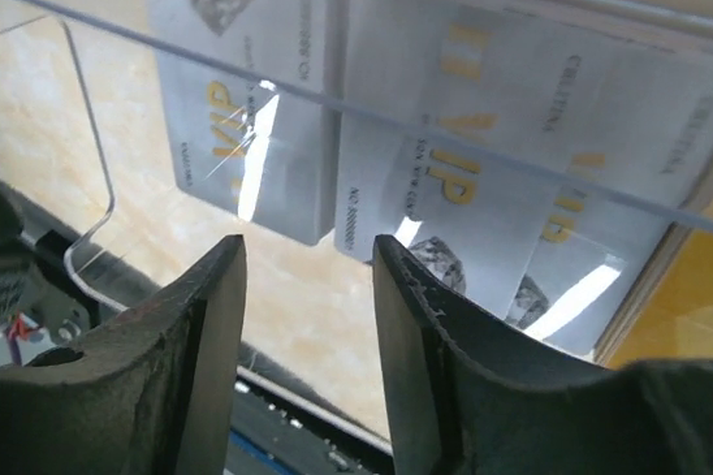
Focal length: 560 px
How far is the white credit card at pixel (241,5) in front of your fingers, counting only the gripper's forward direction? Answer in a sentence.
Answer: The fingertips would come level with the white credit card at pixel (241,5) after a forward move of 35 mm.
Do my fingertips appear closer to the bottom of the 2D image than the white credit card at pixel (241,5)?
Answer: Yes.
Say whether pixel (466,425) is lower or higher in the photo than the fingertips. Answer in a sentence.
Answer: In the photo, pixel (466,425) appears lower than the fingertips.
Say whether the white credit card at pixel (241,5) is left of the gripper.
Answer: yes
